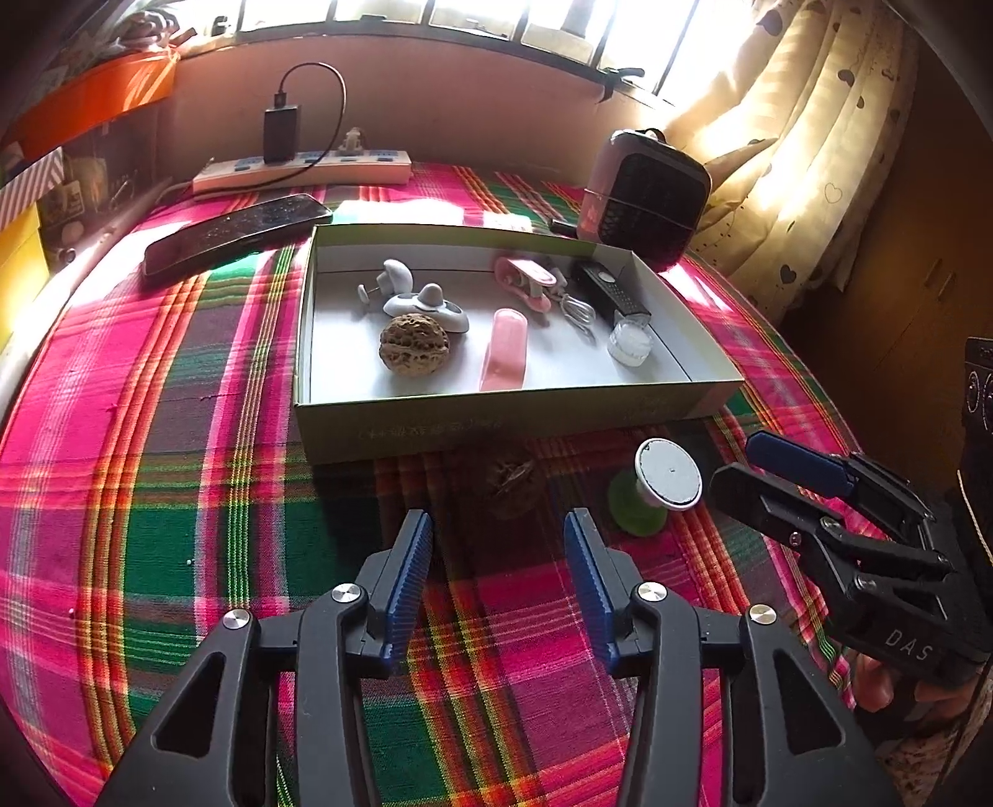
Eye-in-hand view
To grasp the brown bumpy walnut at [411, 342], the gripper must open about 1.2 inches.
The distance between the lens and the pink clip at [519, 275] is 9.4 inches.
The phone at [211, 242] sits 7.9 inches from the camera.
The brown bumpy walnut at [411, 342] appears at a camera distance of 6.3 inches.
